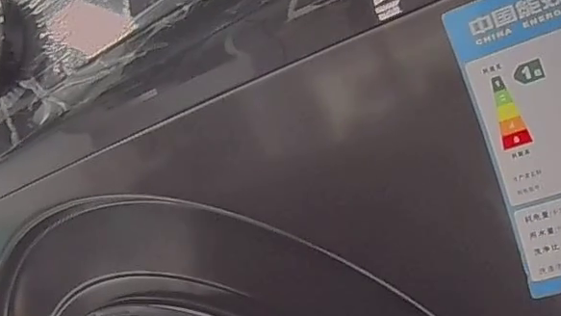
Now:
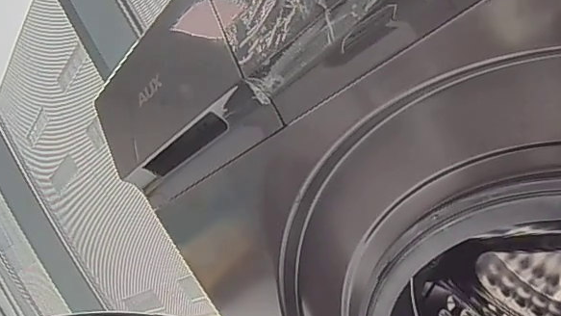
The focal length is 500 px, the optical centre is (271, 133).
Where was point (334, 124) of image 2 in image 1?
[19, 215]
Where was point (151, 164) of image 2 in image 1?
out of view
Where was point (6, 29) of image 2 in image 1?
out of view
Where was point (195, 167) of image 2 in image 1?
out of view
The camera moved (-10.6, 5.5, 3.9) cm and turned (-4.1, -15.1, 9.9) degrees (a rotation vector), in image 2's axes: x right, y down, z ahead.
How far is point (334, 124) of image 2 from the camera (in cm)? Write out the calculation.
In image 1: (19, 215)
Lens distortion: too large to triangulate
Estimated depth ≈ 29.5 cm
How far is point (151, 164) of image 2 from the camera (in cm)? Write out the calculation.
In image 1: out of view, so can't triangulate
Estimated depth ≈ 42.2 cm
